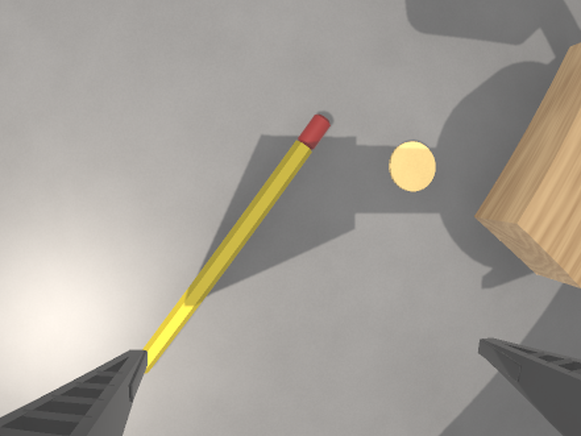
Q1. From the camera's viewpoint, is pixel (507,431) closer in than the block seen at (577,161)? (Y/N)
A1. N

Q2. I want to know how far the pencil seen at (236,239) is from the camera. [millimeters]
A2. Maybe 169 millimeters.

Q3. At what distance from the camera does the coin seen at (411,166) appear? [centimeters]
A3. I'd say 18.0 centimeters.

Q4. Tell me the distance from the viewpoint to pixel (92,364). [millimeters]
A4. Looks like 172 millimeters.

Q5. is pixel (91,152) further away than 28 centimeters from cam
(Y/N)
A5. N

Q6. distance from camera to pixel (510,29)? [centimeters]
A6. Depth: 18.4 centimeters.

